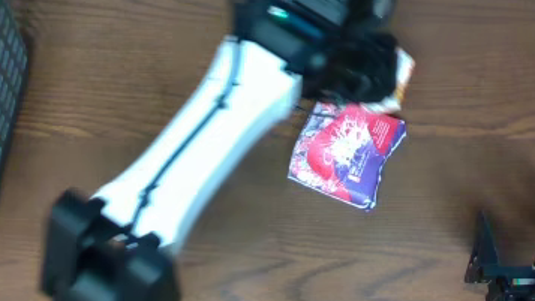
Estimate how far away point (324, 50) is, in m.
0.54
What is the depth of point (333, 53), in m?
0.57
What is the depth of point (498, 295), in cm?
70.8
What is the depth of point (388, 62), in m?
0.67
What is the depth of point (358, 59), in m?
0.66
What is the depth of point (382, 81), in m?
0.67
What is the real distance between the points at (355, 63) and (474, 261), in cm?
26.7
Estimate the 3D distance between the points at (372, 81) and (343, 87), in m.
0.03
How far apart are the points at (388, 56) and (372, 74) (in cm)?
2.4
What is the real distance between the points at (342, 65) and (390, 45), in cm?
6.2
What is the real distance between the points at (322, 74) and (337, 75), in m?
0.07
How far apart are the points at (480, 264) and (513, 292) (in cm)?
4.3
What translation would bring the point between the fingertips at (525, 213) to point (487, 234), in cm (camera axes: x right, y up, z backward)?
-5.2, -2.1, 3.2
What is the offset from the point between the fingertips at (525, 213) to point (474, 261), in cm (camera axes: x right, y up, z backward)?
-5.9, -5.3, 0.7
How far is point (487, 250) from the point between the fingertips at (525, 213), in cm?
8.4
